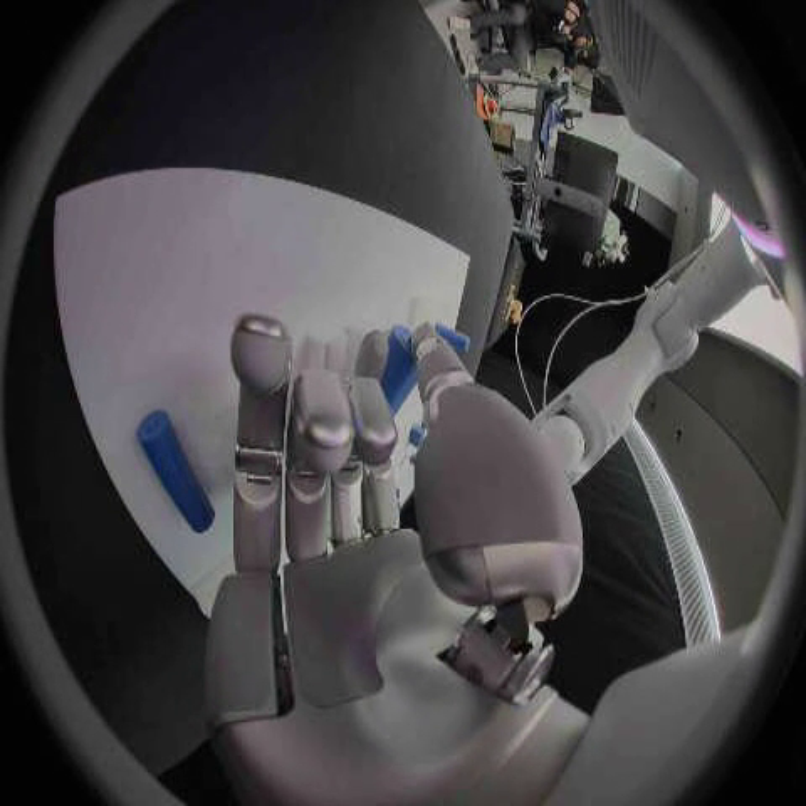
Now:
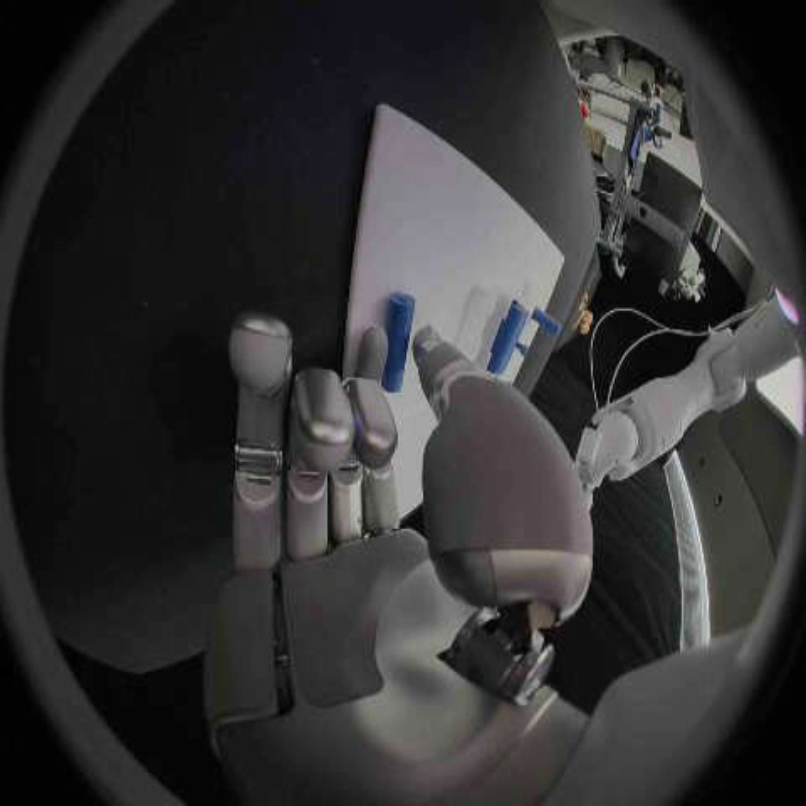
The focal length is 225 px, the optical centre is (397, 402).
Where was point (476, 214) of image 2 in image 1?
[265, 244]
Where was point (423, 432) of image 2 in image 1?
hidden
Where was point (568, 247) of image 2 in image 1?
[474, 242]
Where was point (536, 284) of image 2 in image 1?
[431, 298]
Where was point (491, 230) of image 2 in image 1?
[309, 256]
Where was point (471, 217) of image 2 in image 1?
[255, 253]
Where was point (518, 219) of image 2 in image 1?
[366, 223]
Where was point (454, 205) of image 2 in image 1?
[210, 252]
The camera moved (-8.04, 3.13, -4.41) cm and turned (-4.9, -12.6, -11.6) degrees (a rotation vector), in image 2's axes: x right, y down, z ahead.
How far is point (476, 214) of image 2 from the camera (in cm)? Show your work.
Match in image 1: (265, 244)
Lens distortion: too large to triangulate
Estimated depth ≈ 12.8 cm
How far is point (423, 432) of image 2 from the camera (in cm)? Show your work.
Match in image 1: hidden, so can't triangulate
Estimated depth ≈ 23.6 cm
